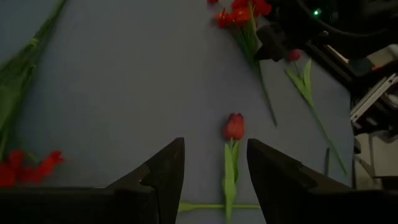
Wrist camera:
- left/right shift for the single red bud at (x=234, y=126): right: 43 millimetres
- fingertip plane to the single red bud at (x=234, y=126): 193 millimetres
